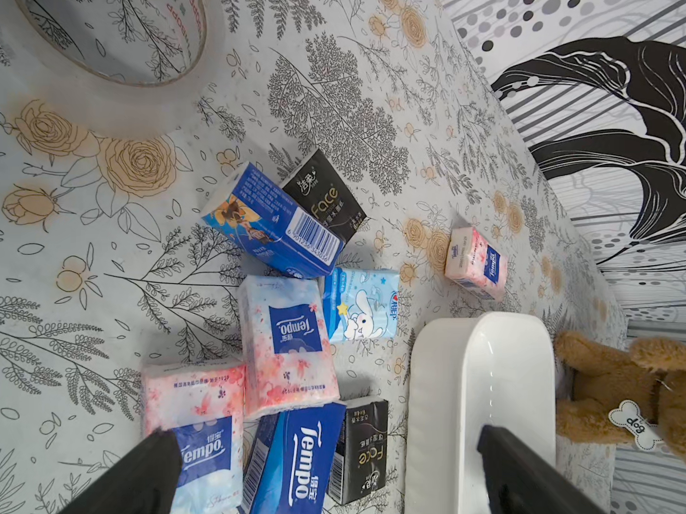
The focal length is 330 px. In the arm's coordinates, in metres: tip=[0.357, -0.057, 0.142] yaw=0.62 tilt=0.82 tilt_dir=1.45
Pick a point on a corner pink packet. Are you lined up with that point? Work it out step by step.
Corner pink packet: pixel (283, 327)
Going straight down, the gripper lands at: (213, 373)
Gap right in the picture ≈ 0.037 m
Gap up in the picture ≈ 0.021 m
Picture right, in the arm's axes = (cos(yaw), sin(yaw)) = (cos(0.62), sin(0.62)) = (0.814, 0.581)
Picture up, in the arm's axes = (-sin(yaw), cos(yaw)) = (-0.581, 0.814)
Move = gap right × picture right + gap up × picture up = 0.037 × (0.814, 0.581) + 0.021 × (-0.581, 0.814) = (0.018, 0.039) m
Goal = tip + move = (0.357, -0.057) + (0.018, 0.039) = (0.375, -0.018) m
Length of the move = √(0.018² + 0.039²) = 0.043 m
Lined up (within 0.02 m)? 0.043 ≥ 0.02, so no
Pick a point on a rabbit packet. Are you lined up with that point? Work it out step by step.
Rabbit packet: pixel (360, 294)
Going straight down, the gripper lands at: (213, 373)
Gap right in the picture ≈ 0.105 m
Gap up in the picture ≈ 0.040 m
Picture right, in the arm's axes = (cos(yaw), sin(yaw)) = (cos(0.62), sin(0.62)) = (0.814, 0.581)
Picture up, in the arm's axes = (-sin(yaw), cos(yaw)) = (-0.581, 0.814)
Move = gap right × picture right + gap up × picture up = 0.105 × (0.814, 0.581) + 0.040 × (-0.581, 0.814) = (0.062, 0.094) m
Goal = tip + move = (0.357, -0.057) + (0.062, 0.094) = (0.419, 0.037) m
Length of the move = √(0.062² + 0.094²) = 0.113 m
Lined up (within 0.02 m)? 0.113 ≥ 0.02, so no
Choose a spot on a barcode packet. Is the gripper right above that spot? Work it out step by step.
Barcode packet: pixel (251, 209)
Going straight down, the gripper lands at: (213, 373)
Gap right in the picture ≈ 0.011 m
Gap up in the picture ≈ 0.082 m
Picture right, in the arm's axes = (cos(yaw), sin(yaw)) = (cos(0.62), sin(0.62)) = (0.814, 0.581)
Picture up, in the arm's axes = (-sin(yaw), cos(yaw)) = (-0.581, 0.814)
Move = gap right × picture right + gap up × picture up = 0.011 × (0.814, 0.581) + 0.082 × (-0.581, 0.814) = (-0.039, 0.073) m
Goal = tip + move = (0.357, -0.057) + (-0.039, 0.073) = (0.318, 0.016) m
Length of the move = √((-0.039)² + 0.073²) = 0.083 m
Lined up (within 0.02 m)? 0.083 ≥ 0.02, so no
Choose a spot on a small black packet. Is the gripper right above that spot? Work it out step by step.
Small black packet: pixel (315, 185)
Going straight down, the gripper lands at: (213, 373)
Gap right in the picture ≈ 0.068 m
Gap up in the picture ≈ 0.111 m
Picture right, in the arm's axes = (cos(yaw), sin(yaw)) = (cos(0.62), sin(0.62)) = (0.814, 0.581)
Picture up, in the arm's axes = (-sin(yaw), cos(yaw)) = (-0.581, 0.814)
Move = gap right × picture right + gap up × picture up = 0.068 × (0.814, 0.581) + 0.111 × (-0.581, 0.814) = (-0.009, 0.130) m
Goal = tip + move = (0.357, -0.057) + (-0.009, 0.130) = (0.348, 0.073) m
Length of the move = √((-0.009)² + 0.130²) = 0.130 m
Lined up (within 0.02 m)? 0.130 ≥ 0.02, so no
